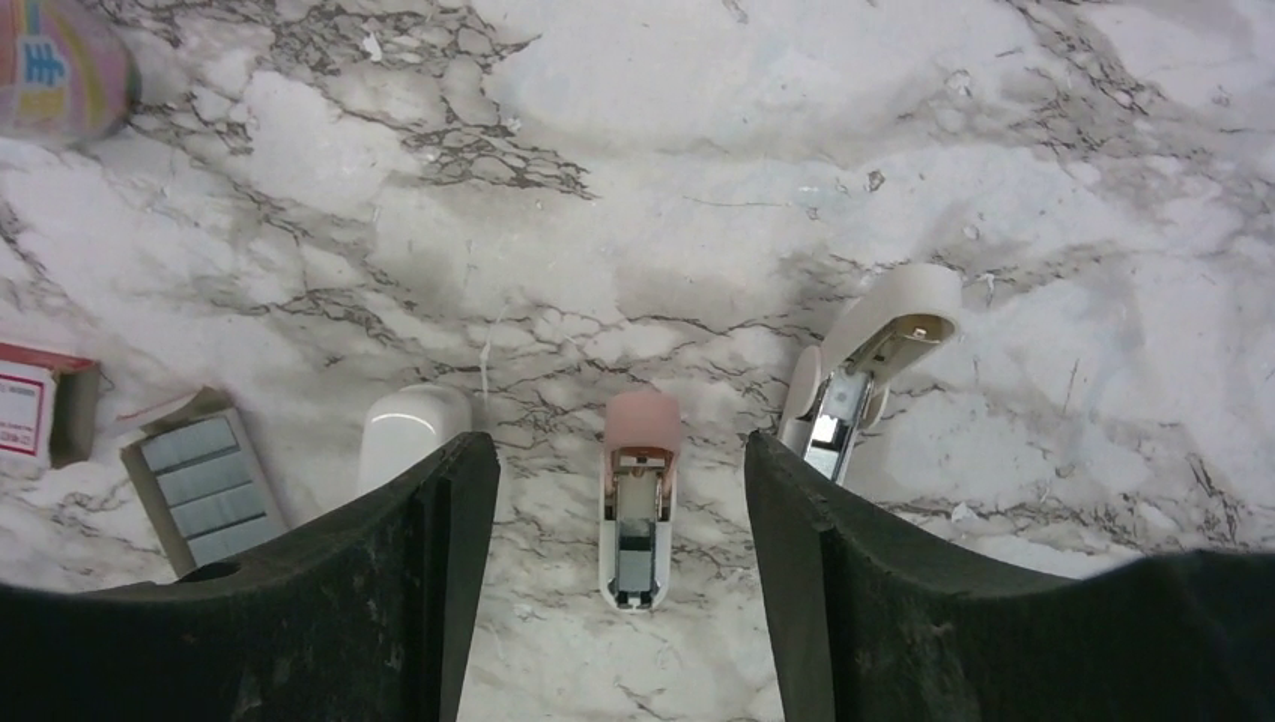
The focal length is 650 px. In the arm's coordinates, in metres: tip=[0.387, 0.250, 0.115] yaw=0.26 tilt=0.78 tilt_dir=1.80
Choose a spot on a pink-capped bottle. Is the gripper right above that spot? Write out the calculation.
Pink-capped bottle: at (68, 68)
Going straight down, the gripper lands at: (620, 422)
Error right in the picture: about -0.167 m
Error up in the picture: about 0.105 m
Picture right, in the arm's axes = (cos(yaw), sin(yaw)) = (cos(0.26), sin(0.26)) = (0.966, 0.257)
Picture up, in the arm's axes = (-sin(yaw), cos(yaw)) = (-0.257, 0.966)
Move = error right * picture right + error up * picture up = -0.167 * (0.966, 0.257) + 0.105 * (-0.257, 0.966) = (-0.188, 0.059) m
Goal = tip + move = (0.387, 0.250) + (-0.188, 0.059) = (0.199, 0.309) m
Distance to move = sqrt((-0.188)^2 + 0.059^2) = 0.197 m
Lined up (within 0.02 m)? 0.197 >= 0.02, so no
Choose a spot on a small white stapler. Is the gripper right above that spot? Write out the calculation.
Small white stapler: at (896, 324)
Going straight down, the gripper lands at: (620, 422)
Error right in the picture: about 0.077 m
Error up in the picture: about 0.026 m
Picture right, in the arm's axes = (cos(yaw), sin(yaw)) = (cos(0.26), sin(0.26)) = (0.966, 0.257)
Picture up, in the arm's axes = (-sin(yaw), cos(yaw)) = (-0.257, 0.966)
Move = error right * picture right + error up * picture up = 0.077 * (0.966, 0.257) + 0.026 * (-0.257, 0.966) = (0.068, 0.045) m
Goal = tip + move = (0.387, 0.250) + (0.068, 0.045) = (0.455, 0.295) m
Distance to move = sqrt(0.068^2 + 0.045^2) = 0.082 m
Lined up (within 0.02 m)? 0.082 >= 0.02, so no
